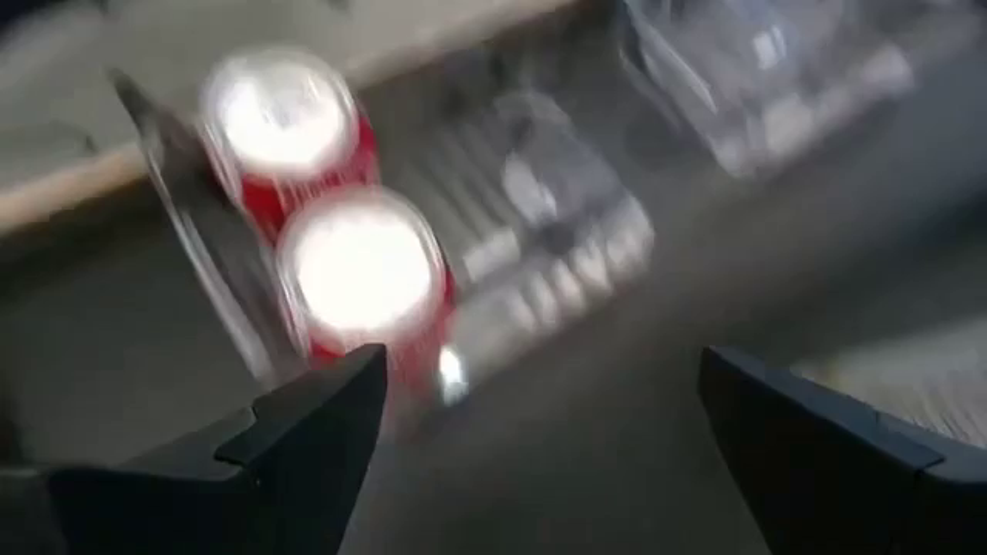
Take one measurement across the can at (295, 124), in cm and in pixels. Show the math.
Physical span ≈ 5.9 cm
Endpoints: (215, 169), (351, 93)
Span in pixels = √((351 - 215)² + (169 - 93)²) = 156 px
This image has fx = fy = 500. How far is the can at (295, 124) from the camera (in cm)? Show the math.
Depth = focal length × physical span / span in pixels = 500 × 5.9 / 156 = 18.9 cm
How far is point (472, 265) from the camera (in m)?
0.318
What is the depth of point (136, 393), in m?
0.270
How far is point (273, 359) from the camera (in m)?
0.285
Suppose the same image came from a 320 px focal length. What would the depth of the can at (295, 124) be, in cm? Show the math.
Depth = focal length × physical span / span in pixels = 320 × 5.9 / 156 = 12.1 cm
